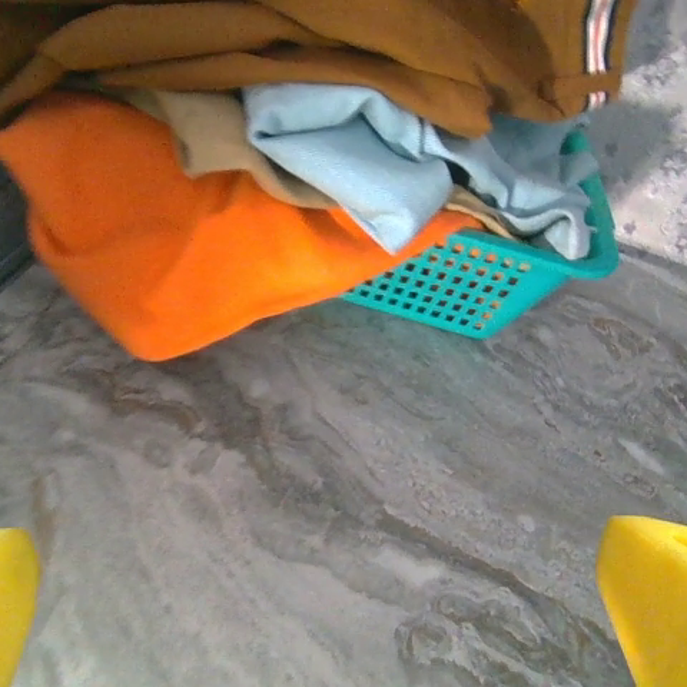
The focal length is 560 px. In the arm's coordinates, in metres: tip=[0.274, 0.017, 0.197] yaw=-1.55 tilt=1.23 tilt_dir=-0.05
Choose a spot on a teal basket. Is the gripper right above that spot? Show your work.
Teal basket: at (471, 279)
Where the gripper would land: below the picture
Error right in the picture ≈ 0.129 m
Error up in the picture ≈ 0.242 m
Picture right, in the arm's axes = (cos(yaw), sin(yaw)) = (cos(-1.55), sin(-1.55)) = (0.021, -1.000)
Picture up, in the arm's axes = (-sin(yaw), cos(yaw)) = (1.000, 0.021)
Move = error right * picture right + error up * picture up = 0.129 * (0.021, -1.000) + 0.242 * (1.000, 0.021) = (0.245, -0.124) m
Target = tip + move = (0.274, 0.017) + (0.245, -0.124) = (0.519, -0.107) m
Distance to move = sqrt(0.245^2 + (-0.124)^2) = 0.275 m
Lined up (within 0.02 m)? 0.275 >= 0.02, so no
